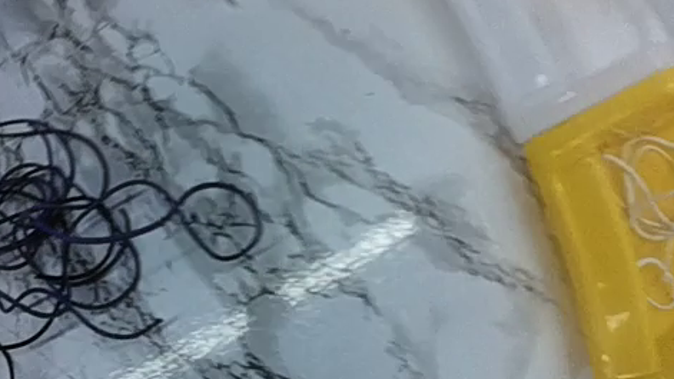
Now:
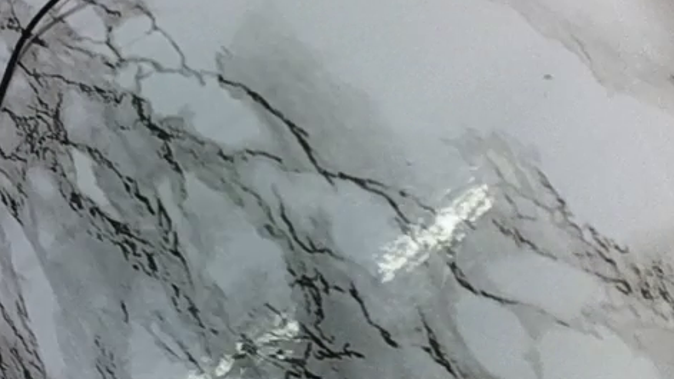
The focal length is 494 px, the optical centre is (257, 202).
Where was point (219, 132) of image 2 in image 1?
[189, 109]
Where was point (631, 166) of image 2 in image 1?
[416, 144]
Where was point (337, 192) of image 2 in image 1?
[246, 144]
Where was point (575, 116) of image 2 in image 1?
[384, 115]
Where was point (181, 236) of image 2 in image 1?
[164, 160]
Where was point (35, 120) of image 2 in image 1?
[82, 94]
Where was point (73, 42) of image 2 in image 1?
[108, 52]
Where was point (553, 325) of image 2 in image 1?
[359, 221]
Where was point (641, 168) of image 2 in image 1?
[423, 145]
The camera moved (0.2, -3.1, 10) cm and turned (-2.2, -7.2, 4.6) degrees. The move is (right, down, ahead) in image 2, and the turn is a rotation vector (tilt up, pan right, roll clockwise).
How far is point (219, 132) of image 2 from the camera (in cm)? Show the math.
Match in image 1: (189, 109)
Lens distortion: small
Without the rotation = (189, 109) rotated by (2.2, 7.2, -4.6) degrees = (243, 94)
Shift in y = 94 - 132 = -38 px
Pixels from centre = 94 - 202 = -108 px
Depth = (focal length × move down - pixels from centre × move ahead) / shift = (494 × (-3.1) - (-108) × 10) / (-38) = (-1531.4 - (-1080)) / (-38) = -451.4 / (-38) = 11.9 cm
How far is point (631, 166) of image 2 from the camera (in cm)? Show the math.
Match in image 1: (416, 144)
Lens distortion: too large to triangulate
Depth ≈ 9.5 cm
